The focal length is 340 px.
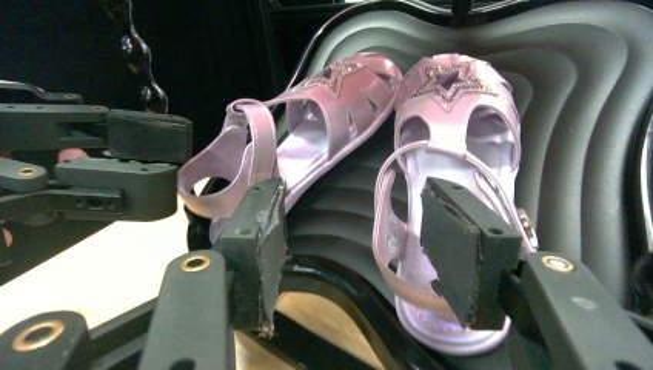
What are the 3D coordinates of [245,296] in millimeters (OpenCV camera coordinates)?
(-17, 24, 72)

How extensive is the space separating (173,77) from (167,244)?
920 millimetres

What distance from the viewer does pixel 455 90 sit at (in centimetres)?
18.0

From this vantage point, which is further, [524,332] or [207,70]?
[207,70]

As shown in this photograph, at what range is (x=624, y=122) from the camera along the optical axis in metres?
0.187

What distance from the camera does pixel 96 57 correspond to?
2.925ft

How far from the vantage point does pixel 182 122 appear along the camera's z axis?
0.585ft

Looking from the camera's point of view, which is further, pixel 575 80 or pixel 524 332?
pixel 575 80

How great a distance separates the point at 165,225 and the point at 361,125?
0.335 meters

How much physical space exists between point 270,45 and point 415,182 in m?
1.337

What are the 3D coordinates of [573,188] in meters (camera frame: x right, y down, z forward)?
(0.132, 0.002, 0.177)

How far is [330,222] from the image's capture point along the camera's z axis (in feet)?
0.724

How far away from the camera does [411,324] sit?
6.18 inches

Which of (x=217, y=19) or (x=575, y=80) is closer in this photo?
(x=575, y=80)

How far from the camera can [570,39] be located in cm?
22.7

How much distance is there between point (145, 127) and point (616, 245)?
23.7cm

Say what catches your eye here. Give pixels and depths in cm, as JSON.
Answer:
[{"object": "sandal", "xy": [453, 130], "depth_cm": 16.6}]

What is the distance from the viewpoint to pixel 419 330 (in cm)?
15.4
